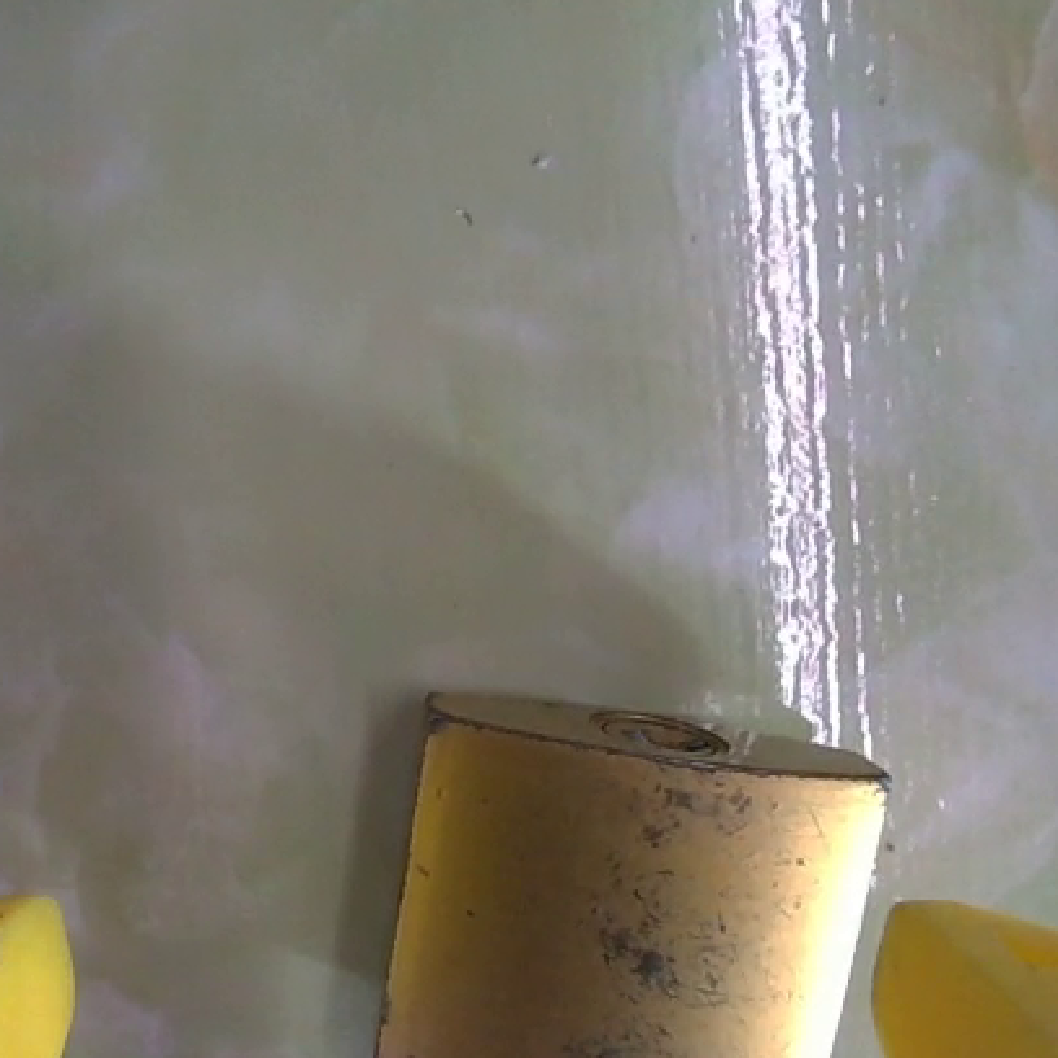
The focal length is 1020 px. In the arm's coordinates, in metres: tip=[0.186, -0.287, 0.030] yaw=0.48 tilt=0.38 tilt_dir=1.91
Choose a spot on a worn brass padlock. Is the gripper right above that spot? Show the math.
Worn brass padlock: pixel (634, 890)
Going straight down, the gripper lands at: (469, 873)
Gap right in the image ≈ 0.015 m
Gap up in the image ≈ -0.001 m
Image right, in the arm's axes = (cos(yaw), sin(yaw)) = (cos(0.48), sin(0.48)) = (0.887, 0.462)
Image up, in the arm's axes = (-sin(yaw), cos(yaw)) = (-0.462, 0.887)
Move = gap right · image right + gap up · image up = 0.015 · (0.887, 0.462) + (-0.001) · (-0.462, 0.887) = (0.014, 0.006) m
Goal = tip + move = (0.186, -0.287) + (0.014, 0.006) = (0.200, -0.281) m
Length of the move = √(0.014² + 0.006²) = 0.015 m
Lined up (within 0.02 m)? 0.015 < 0.02, so yes
